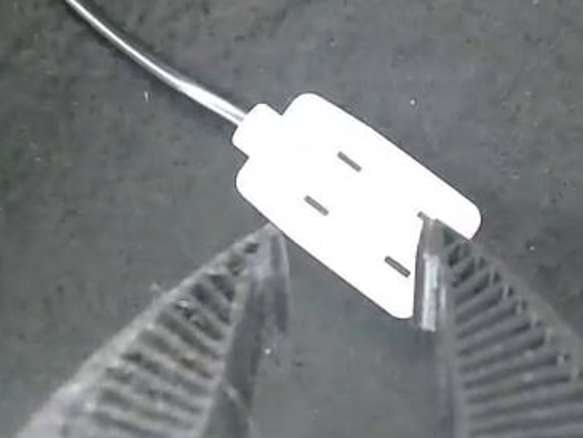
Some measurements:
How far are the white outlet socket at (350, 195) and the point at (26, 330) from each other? Estimated: 8.2 centimeters.
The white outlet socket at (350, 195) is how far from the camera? About 15.8 centimeters.
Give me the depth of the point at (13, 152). 18.0 centimeters or so.
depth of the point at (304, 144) It's about 16.1 centimeters away.
